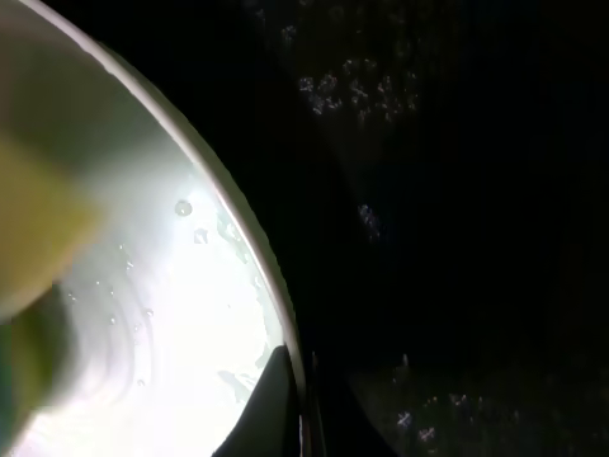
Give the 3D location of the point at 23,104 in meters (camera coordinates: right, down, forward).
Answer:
(-0.072, -0.032, 0.102)

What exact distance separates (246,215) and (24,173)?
0.064 metres

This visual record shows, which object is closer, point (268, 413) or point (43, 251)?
point (268, 413)

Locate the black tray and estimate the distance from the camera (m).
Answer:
(499, 191), 0.081 m

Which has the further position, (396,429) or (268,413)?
(396,429)

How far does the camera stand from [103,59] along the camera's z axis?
0.296 ft

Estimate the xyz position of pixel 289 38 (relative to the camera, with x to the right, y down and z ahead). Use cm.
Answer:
(-0.3, -3.8, 8.2)

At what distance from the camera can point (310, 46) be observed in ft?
0.266

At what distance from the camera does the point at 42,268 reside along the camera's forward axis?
0.363 feet

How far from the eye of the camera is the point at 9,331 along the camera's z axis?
0.378ft

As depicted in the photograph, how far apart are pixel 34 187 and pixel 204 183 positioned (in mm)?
50

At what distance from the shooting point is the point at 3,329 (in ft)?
0.374

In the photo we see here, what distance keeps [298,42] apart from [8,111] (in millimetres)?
78

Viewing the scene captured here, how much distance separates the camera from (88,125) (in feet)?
0.328

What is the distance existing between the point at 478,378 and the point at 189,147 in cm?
8.4

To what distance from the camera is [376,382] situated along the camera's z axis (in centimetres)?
10.4

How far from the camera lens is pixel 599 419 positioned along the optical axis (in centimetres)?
9.2
